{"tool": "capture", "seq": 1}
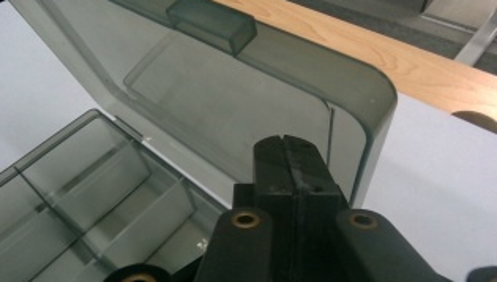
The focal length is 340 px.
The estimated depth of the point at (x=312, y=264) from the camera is 79 mm.
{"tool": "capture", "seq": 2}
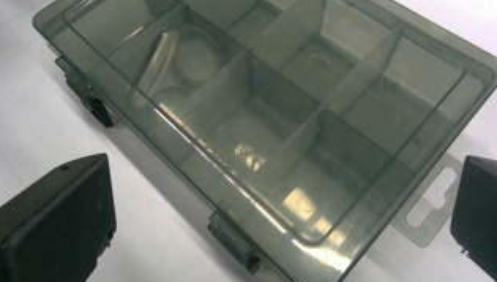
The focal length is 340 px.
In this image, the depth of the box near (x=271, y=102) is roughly 194 mm.
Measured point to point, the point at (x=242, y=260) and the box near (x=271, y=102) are 90 mm apart.
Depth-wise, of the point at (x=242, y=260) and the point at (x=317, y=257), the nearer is the point at (x=317, y=257).
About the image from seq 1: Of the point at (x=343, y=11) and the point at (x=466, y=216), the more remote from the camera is the point at (x=343, y=11).
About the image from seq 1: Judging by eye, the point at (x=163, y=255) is 218 mm from the camera.
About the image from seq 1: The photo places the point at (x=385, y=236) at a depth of 65 mm.
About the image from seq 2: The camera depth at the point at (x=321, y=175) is 181 mm.
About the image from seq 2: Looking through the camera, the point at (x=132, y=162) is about 196 mm away.
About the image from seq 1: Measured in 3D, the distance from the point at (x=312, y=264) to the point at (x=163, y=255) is 162 mm.
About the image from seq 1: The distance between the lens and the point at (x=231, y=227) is 68 mm.
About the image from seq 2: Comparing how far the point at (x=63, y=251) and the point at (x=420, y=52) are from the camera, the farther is the point at (x=420, y=52).
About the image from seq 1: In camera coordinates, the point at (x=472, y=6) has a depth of 1501 mm.
